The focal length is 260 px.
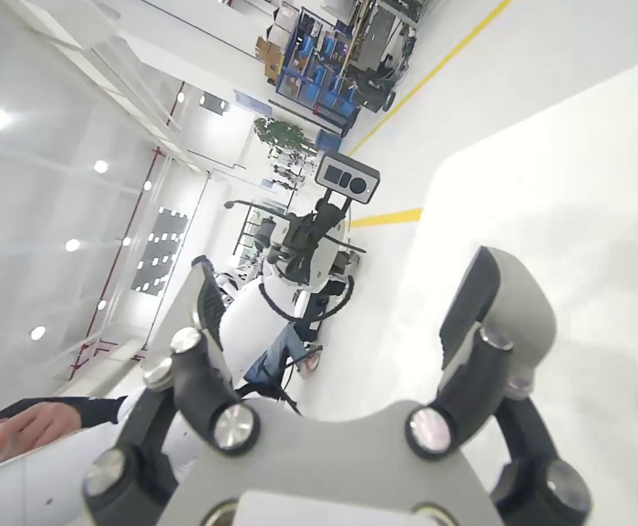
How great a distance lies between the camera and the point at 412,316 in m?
0.472

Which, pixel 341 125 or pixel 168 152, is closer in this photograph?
pixel 341 125

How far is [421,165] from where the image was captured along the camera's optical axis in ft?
6.604

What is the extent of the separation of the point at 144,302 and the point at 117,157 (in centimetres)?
383.6

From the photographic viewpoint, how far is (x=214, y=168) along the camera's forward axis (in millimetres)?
6990

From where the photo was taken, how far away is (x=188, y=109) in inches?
253.52

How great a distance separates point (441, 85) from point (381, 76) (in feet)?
5.065

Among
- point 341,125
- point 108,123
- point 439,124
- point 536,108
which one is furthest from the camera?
point 108,123

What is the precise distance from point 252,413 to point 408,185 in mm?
2347

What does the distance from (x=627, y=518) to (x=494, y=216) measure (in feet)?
1.036

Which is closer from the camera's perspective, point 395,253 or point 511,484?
point 511,484

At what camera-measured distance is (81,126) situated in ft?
15.779

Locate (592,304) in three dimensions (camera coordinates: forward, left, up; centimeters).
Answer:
(22.9, -25.8, -3.8)

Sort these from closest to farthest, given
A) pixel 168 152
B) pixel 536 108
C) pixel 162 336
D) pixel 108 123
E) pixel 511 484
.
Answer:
pixel 511 484 → pixel 162 336 → pixel 536 108 → pixel 108 123 → pixel 168 152

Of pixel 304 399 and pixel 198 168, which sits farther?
pixel 198 168

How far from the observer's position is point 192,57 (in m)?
4.009

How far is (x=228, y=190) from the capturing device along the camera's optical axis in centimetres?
718.2

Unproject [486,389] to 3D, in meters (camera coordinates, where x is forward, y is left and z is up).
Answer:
(0.061, -0.040, -0.030)

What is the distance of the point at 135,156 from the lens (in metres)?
6.350

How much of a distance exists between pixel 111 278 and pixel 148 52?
5531mm

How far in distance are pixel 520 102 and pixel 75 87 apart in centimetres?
646.3

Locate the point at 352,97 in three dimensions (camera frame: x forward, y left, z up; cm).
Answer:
(359.7, -51.0, 246.2)

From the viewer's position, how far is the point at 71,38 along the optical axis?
3.469 m
